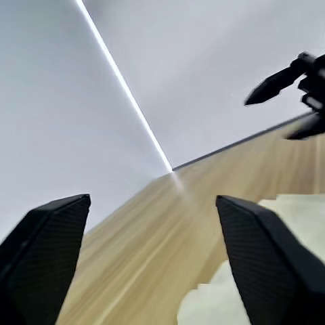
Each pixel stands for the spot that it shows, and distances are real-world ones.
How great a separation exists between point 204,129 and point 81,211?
846 millimetres

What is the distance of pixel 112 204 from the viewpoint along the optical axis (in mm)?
775

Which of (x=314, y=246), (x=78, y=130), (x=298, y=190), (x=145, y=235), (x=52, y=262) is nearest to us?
(x=52, y=262)

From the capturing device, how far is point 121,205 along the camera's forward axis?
82.1cm

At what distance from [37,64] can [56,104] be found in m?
0.145

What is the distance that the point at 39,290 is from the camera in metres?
0.056

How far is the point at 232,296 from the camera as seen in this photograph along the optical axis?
0.234 m

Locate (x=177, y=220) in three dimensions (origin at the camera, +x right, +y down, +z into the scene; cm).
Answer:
(3.6, 13.8, 47.6)

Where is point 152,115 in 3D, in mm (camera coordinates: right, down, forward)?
(-47, -219, 973)

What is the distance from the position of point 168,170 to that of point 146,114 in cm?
29.0

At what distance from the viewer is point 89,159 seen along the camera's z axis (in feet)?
2.454

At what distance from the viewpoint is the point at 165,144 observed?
1.001 metres

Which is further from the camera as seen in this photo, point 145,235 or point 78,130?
point 78,130

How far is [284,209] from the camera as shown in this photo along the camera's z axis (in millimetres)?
341

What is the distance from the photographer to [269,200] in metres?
0.383

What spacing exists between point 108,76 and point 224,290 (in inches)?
35.68

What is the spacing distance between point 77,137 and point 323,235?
0.723 metres

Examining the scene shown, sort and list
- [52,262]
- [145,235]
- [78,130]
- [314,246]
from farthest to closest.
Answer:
[78,130] > [145,235] > [314,246] > [52,262]

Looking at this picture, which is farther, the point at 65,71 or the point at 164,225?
the point at 65,71

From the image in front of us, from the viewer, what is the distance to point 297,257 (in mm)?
55

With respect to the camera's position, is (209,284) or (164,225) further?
(164,225)

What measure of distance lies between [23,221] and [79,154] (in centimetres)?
71.4

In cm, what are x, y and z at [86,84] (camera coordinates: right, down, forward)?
(-30.5, -31.1, 82.5)
